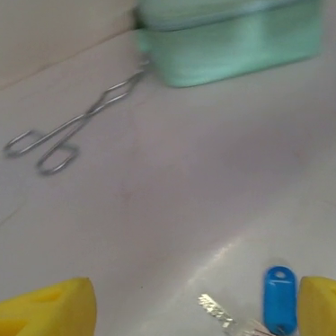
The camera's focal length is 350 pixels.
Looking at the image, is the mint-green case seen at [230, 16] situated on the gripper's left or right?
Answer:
right
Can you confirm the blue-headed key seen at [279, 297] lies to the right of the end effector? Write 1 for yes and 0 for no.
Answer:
1
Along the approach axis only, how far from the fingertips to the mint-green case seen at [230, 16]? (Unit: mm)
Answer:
368 mm
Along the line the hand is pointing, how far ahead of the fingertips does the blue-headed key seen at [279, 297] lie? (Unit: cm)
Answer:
10.0 cm
